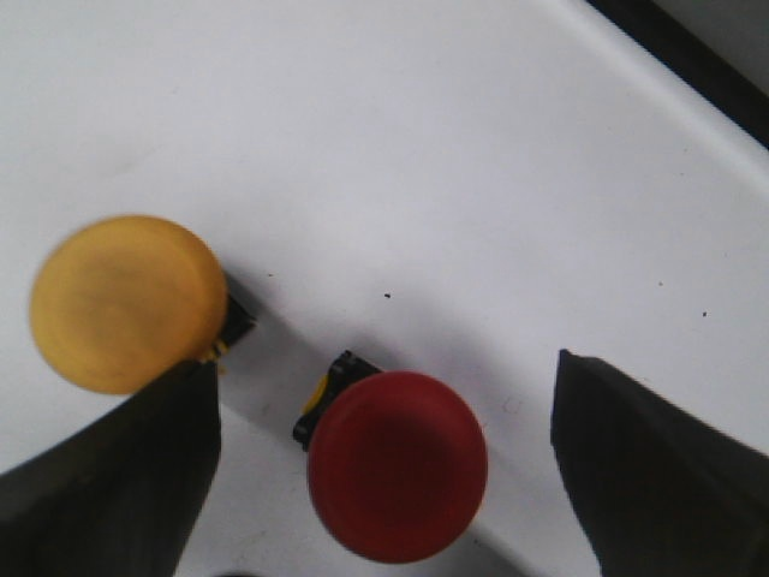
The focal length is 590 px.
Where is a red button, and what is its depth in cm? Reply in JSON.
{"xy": [399, 463], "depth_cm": 12.4}
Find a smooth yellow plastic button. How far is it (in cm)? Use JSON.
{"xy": [129, 303], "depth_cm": 12.1}
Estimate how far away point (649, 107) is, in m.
0.226
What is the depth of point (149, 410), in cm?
9.0
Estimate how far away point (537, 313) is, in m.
0.210
